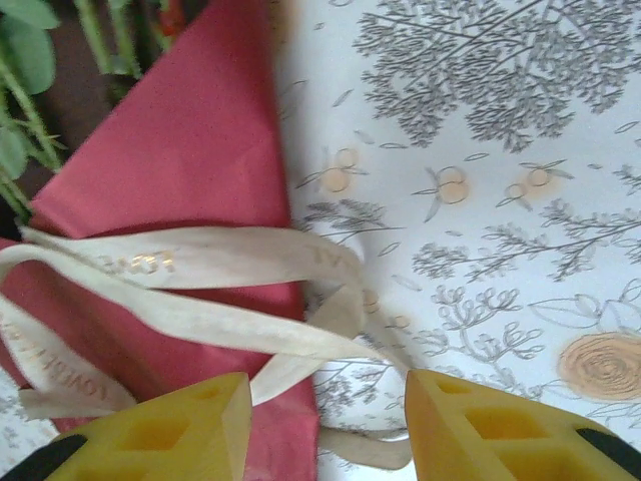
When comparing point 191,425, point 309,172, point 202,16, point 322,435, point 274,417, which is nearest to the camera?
point 191,425

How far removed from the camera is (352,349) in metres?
0.179

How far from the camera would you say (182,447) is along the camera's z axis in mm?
60

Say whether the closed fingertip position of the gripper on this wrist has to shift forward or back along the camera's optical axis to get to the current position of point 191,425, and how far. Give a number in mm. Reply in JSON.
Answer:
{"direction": "back", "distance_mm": 26}

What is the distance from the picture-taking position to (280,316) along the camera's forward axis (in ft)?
0.578

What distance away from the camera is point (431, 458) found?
7.4 centimetres

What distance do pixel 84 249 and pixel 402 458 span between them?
201mm

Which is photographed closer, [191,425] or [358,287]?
[191,425]

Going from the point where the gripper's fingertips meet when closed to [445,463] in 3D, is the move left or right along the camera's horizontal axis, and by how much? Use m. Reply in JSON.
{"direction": "right", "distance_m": 0.020}

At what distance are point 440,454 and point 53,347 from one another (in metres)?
0.211

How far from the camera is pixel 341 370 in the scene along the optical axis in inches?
8.60

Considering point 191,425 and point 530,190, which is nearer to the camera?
point 191,425

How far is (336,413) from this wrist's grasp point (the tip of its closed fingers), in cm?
16.1

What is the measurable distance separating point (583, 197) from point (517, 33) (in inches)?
2.42

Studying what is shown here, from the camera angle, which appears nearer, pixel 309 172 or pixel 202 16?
pixel 202 16

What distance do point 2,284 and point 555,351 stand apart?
10.09 inches

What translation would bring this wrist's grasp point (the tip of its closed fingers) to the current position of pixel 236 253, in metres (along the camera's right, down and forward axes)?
(-0.033, -0.031, 0.052)

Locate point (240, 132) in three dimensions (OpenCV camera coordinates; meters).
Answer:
(-0.029, -0.038, 0.137)

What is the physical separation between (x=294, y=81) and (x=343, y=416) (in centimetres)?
19.1

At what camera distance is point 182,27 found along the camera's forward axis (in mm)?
139

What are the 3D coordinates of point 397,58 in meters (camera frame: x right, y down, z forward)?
(0.026, -0.064, 0.137)

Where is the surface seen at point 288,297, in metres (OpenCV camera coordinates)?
(-0.015, 0.025, 0.172)

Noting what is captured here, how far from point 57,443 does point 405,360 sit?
0.540 feet

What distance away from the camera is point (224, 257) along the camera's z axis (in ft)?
0.479

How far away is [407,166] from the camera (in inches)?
6.06

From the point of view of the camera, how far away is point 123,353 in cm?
21.0

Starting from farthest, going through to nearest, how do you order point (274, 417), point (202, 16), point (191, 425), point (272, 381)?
1. point (274, 417)
2. point (272, 381)
3. point (202, 16)
4. point (191, 425)
